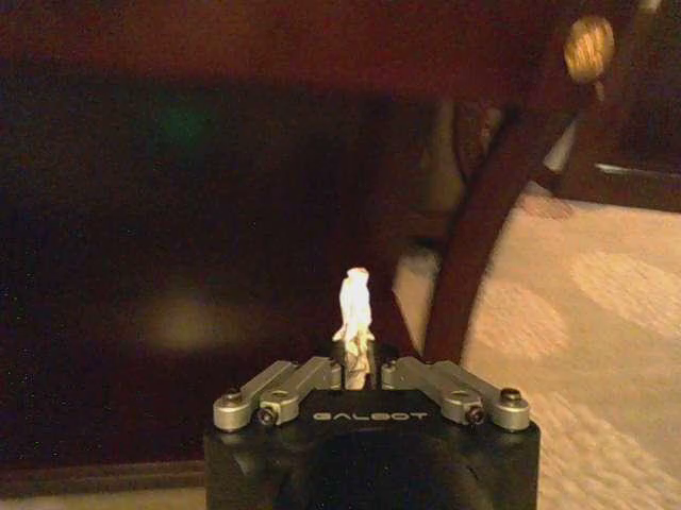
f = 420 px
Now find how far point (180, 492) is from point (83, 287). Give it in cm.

A straight line from point (83, 287) to point (180, 492) would be 37.3 cm long.

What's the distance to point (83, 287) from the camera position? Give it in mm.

The range from the camera to point (83, 287) is 707 mm.

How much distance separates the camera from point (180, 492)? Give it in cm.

From where the picture was taken, point (180, 492) is about 59.0 cm away.

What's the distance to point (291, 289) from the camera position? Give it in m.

The camera is separated from point (291, 289) by 0.807 m.

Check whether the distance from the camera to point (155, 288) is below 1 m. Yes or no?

yes

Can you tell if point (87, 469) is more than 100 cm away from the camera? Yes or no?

no

